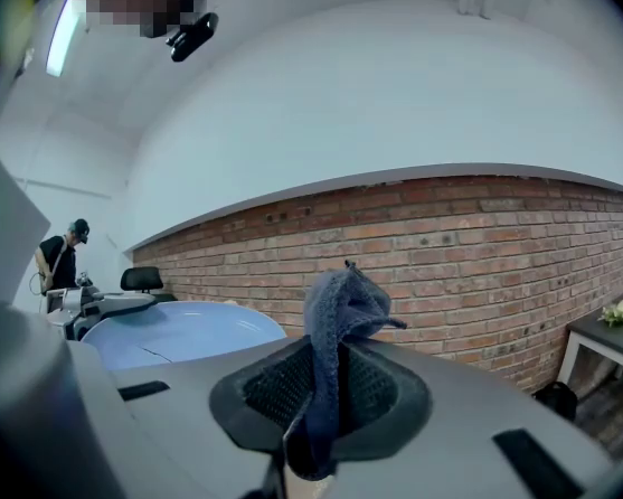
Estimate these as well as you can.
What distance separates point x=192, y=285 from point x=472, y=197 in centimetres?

174.4 centimeters

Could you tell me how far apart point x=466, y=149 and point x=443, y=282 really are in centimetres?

51.7 centimeters

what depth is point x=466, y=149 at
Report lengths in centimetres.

41.8 centimeters

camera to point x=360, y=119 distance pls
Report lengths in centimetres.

56.3 centimeters

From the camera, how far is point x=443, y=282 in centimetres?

55.7 centimeters

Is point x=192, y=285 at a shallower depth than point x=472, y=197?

no

